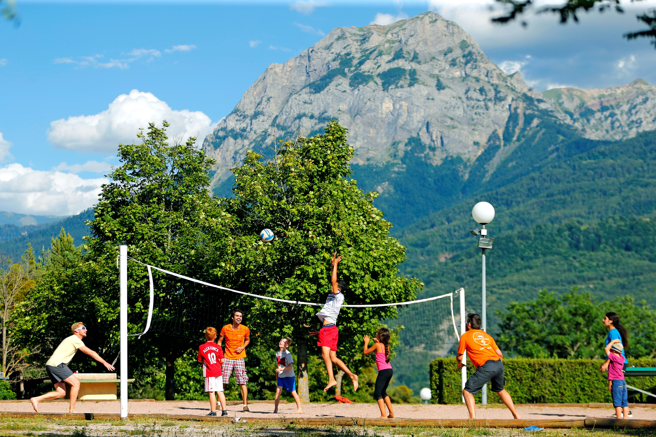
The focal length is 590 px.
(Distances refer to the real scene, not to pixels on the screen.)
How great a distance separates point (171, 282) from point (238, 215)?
4.09 metres

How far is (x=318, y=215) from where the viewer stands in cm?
2055

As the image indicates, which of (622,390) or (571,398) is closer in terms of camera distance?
(622,390)

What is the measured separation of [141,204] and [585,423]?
2154cm

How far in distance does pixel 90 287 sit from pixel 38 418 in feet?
51.5

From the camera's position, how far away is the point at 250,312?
19.2 metres

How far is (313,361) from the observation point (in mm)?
36125

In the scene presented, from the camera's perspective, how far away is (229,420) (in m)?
9.90

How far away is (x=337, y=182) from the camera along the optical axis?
858 inches

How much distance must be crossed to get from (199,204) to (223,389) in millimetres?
14806

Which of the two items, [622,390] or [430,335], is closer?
[622,390]

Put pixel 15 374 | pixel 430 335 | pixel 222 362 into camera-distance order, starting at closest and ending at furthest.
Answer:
pixel 222 362 < pixel 430 335 < pixel 15 374

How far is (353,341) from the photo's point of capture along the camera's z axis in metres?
20.9

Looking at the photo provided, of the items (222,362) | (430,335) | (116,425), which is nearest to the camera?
(116,425)

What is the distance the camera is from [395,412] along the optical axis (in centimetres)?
1359

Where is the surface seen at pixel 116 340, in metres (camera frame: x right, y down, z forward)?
(-8.59, 4.98, 24.19)

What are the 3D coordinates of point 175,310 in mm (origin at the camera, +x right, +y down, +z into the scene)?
(-5999, 3630, 23453)

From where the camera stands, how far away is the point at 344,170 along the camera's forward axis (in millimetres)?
22984

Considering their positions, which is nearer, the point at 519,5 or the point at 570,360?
the point at 519,5

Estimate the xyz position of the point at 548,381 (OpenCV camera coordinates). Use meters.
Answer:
(6.54, 4.85, 17.67)

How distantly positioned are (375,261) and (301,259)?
2.61 m

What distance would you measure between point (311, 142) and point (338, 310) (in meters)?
12.9

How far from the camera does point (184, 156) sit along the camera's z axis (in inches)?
1093
